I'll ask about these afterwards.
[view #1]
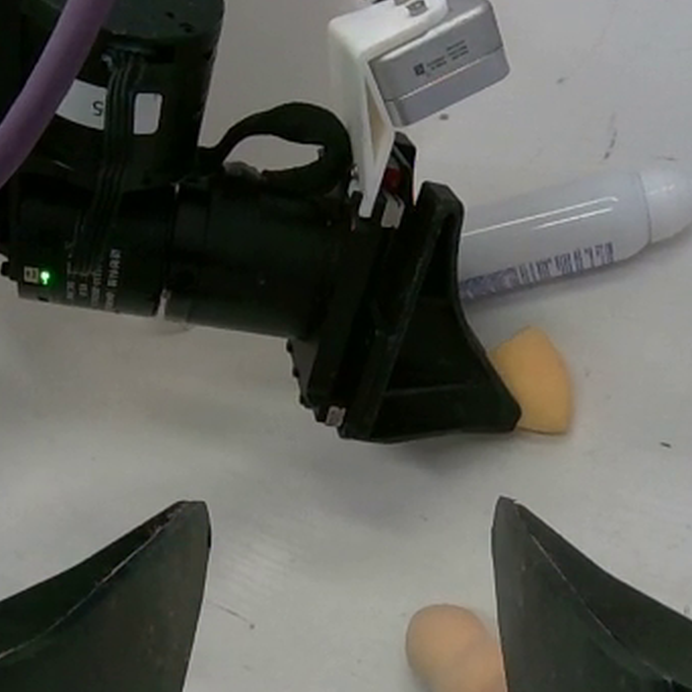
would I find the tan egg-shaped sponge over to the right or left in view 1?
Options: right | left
right
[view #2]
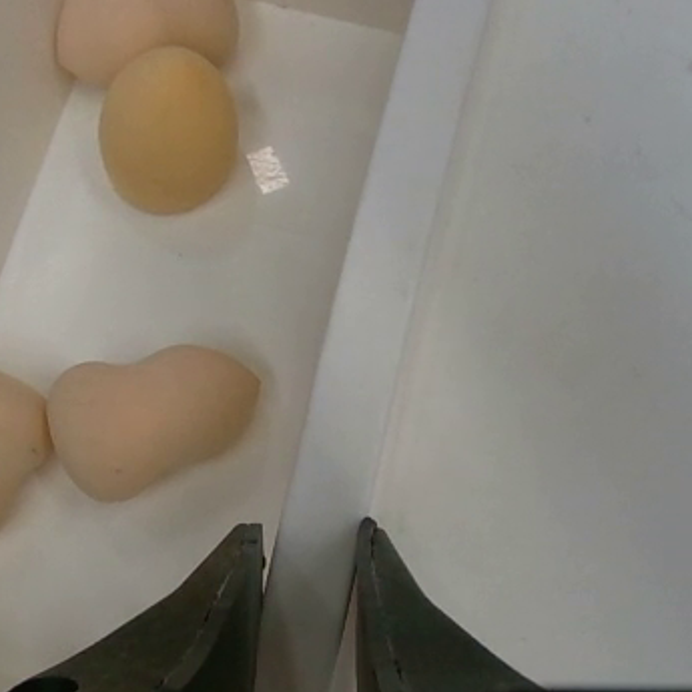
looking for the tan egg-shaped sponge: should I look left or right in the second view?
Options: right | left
left
